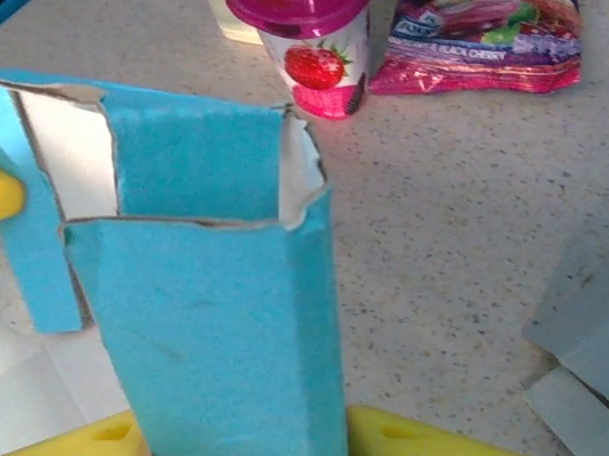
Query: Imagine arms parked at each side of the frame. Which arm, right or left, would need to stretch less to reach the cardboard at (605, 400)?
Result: right
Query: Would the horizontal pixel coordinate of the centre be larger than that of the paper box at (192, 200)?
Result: yes
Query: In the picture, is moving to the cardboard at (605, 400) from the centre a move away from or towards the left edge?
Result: away from
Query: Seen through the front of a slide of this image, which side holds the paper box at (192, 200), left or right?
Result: left
